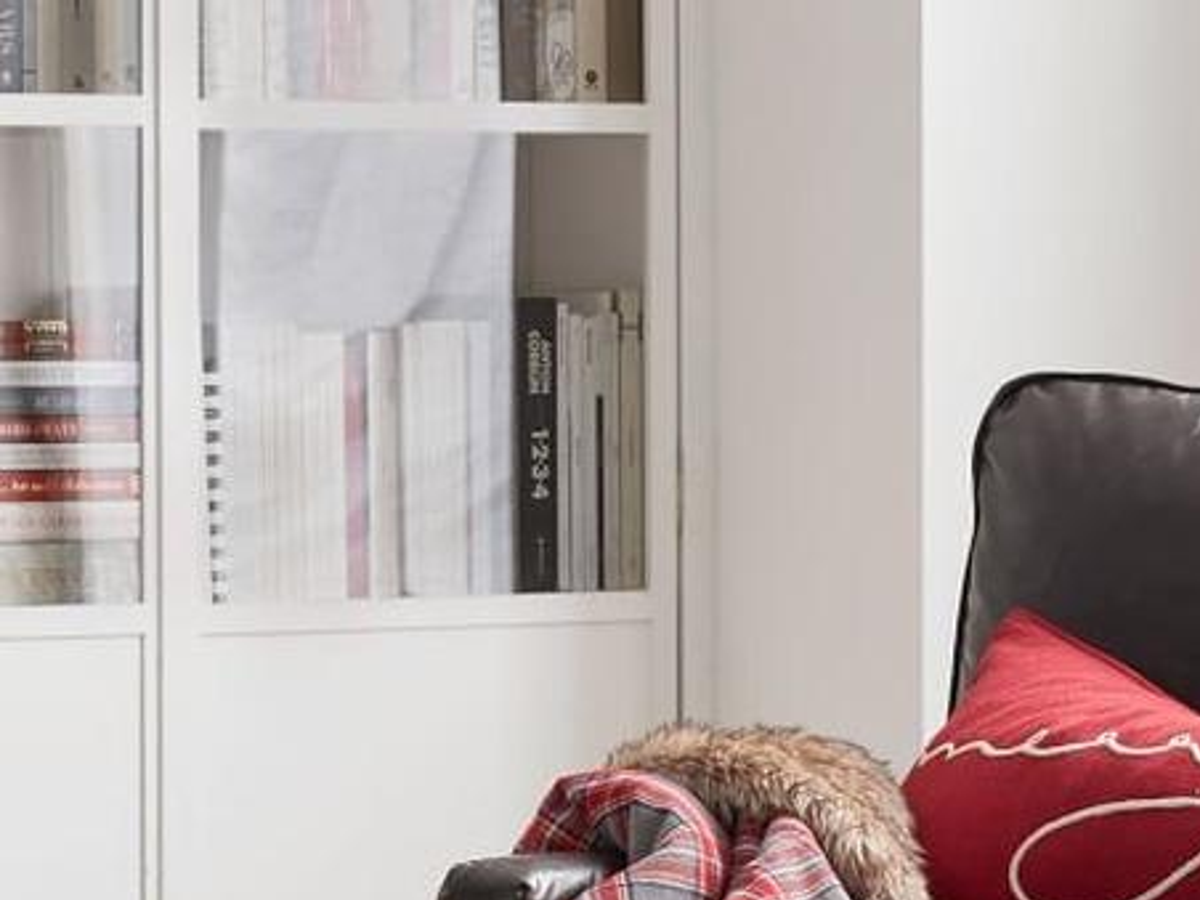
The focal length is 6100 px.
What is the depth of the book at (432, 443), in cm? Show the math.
Endpoints: (432, 321), (432, 597)
Actual size: about 30.5 cm
Size in pixels = 597 - 321 = 276 px
Depth = focal length * actual size / size in pixels = 6100 * 30.5 / 276 = 674.1 cm
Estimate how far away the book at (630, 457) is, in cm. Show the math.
Endpoints: (630, 289), (632, 590)
Actual size: about 34.2 cm
Size in pixels = sqrt((632 - 630)^2 + (590 - 289)^2) = 301 px
Depth = focal length * actual size / size in pixels = 6100 * 34.2 / 301 = 693.1 cm
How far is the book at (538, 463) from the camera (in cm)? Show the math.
Endpoints: (537, 297), (535, 594)
Actual size: about 33.3 cm
Size in pixels = sqrt((537 - 535)^2 + (594 - 297)^2) = 297 px
Depth = focal length * actual size / size in pixels = 6100 * 33.3 / 297 = 683.9 cm
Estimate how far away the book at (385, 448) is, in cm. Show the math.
Endpoints: (383, 330), (385, 599)
Actual size: about 29.6 cm
Size in pixels = sqrt((385 - 383)^2 + (599 - 330)^2) = 269 px
Depth = focal length * actual size / size in pixels = 6100 * 29.6 / 269 = 671.2 cm
